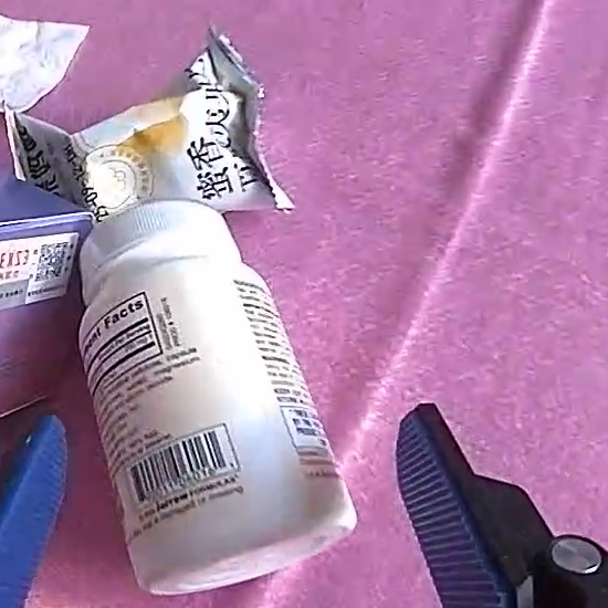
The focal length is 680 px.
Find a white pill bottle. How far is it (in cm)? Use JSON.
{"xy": [219, 459], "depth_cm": 12.0}
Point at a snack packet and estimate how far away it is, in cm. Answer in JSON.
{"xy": [188, 145], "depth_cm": 17.7}
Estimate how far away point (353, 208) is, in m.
0.194
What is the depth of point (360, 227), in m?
0.191
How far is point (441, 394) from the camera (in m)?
0.162
